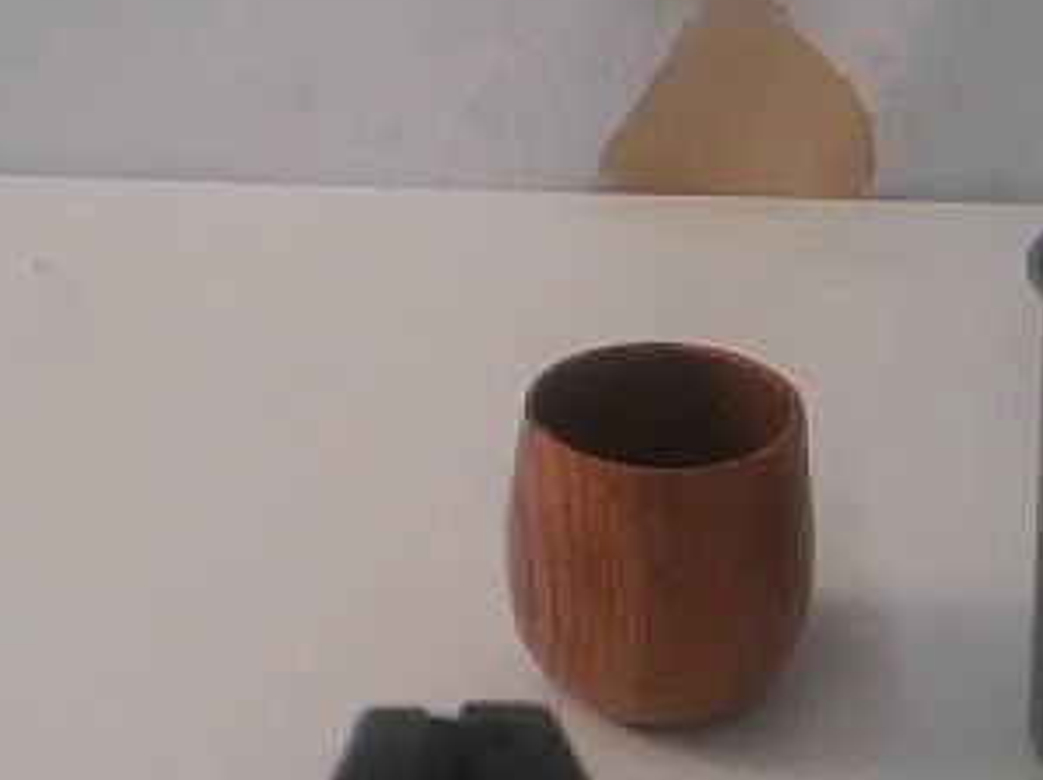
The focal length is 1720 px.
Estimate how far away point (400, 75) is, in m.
0.698
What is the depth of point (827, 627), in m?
0.459
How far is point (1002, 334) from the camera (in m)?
0.605
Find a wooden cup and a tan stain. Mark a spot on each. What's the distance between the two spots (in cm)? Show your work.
Wooden cup: at (659, 508), depth ≈ 39.3 cm
Tan stain: at (747, 106), depth ≈ 68.3 cm
Gap across the image ≈ 15.1 cm
Depth gap = 68.3 − 39.3 = 29.0 cm
Straight-line distance = √(gap across the image² + depth gap²) = √(15.1² + 29.0²) = 32.7 cm
